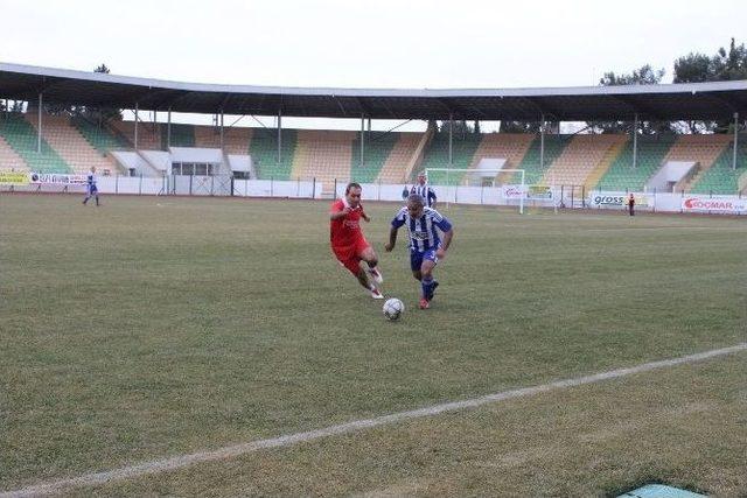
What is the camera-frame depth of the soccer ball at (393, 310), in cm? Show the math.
Edge pixels: (393, 297), (393, 320)
Actual size parallel to the image plane ≈ 26.5 cm
Size in pixels = 320 - 297 = 23 px
Focal length ≈ 870 px
Depth = focal length · actual size / size in pixels = 870 · 26.5 / 23 = 1002.4 cm
